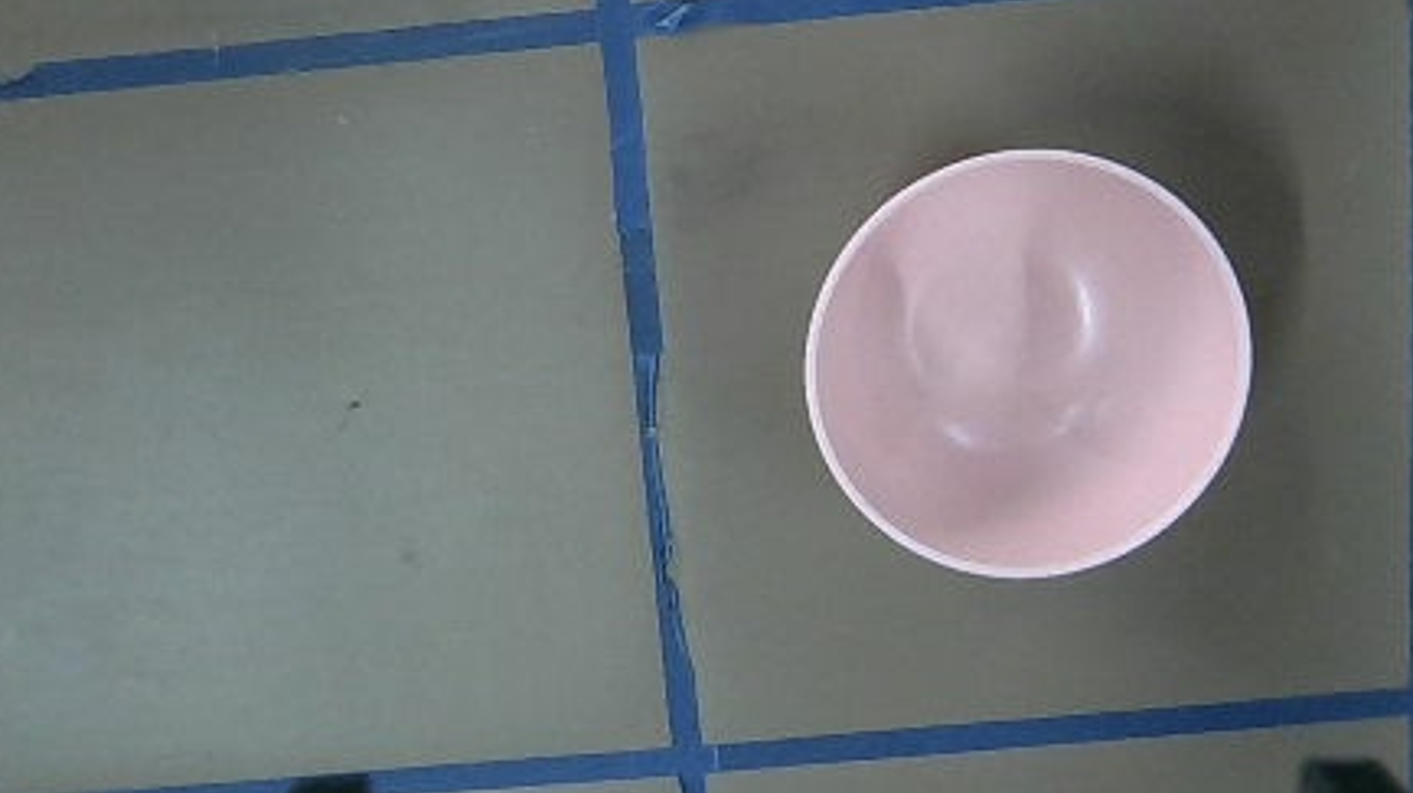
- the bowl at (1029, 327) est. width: 11.7 centimetres
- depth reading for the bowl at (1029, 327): 45.2 centimetres
